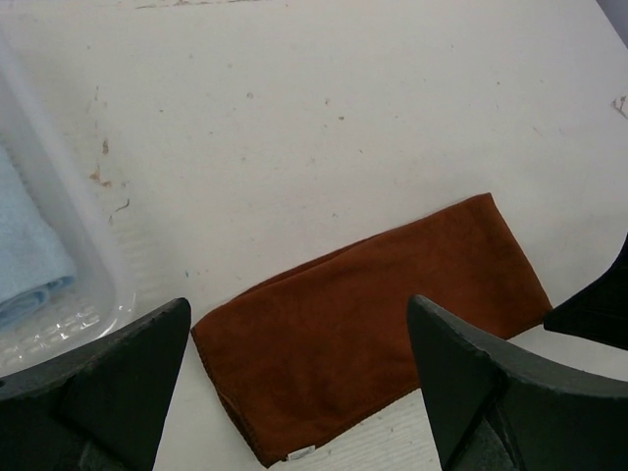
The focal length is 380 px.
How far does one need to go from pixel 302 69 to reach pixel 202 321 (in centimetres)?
31.8

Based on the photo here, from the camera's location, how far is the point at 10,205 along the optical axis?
0.28 m

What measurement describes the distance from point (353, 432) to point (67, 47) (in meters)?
0.49

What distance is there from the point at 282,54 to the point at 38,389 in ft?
1.53

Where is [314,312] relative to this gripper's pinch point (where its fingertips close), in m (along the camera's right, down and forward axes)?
(0.003, 0.044, 0.207)

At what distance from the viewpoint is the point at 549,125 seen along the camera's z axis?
522 millimetres

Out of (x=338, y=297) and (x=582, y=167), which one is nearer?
(x=338, y=297)

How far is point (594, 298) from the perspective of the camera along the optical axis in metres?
0.30

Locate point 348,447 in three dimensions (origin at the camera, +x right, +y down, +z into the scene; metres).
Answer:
(0.025, 0.183, 0.333)

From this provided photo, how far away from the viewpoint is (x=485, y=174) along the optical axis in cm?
46.8

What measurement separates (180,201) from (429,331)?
314mm

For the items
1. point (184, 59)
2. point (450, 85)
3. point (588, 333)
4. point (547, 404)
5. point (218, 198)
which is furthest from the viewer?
point (450, 85)

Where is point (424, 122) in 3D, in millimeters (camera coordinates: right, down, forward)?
(130, -145, 475)

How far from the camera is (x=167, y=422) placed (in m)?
0.31

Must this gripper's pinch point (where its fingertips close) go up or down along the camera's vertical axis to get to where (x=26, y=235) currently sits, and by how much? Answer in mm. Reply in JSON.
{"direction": "up", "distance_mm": 26}

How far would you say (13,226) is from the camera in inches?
10.85

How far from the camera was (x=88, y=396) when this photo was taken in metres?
0.08

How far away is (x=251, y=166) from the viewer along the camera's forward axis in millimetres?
404

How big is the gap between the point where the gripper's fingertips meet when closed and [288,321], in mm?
206

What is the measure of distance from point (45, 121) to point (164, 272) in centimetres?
14.9

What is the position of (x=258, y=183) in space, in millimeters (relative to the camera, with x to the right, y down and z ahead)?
(-64, -57, 399)

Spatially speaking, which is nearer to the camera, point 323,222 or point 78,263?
point 78,263

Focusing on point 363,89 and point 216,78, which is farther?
point 363,89

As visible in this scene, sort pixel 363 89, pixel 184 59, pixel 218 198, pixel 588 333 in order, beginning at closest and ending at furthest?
pixel 588 333
pixel 218 198
pixel 184 59
pixel 363 89

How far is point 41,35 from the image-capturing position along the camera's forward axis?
0.40 meters

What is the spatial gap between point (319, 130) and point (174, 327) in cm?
34.8

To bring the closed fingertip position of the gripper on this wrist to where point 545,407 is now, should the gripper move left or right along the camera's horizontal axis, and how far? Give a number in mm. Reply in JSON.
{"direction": "right", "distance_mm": 45}
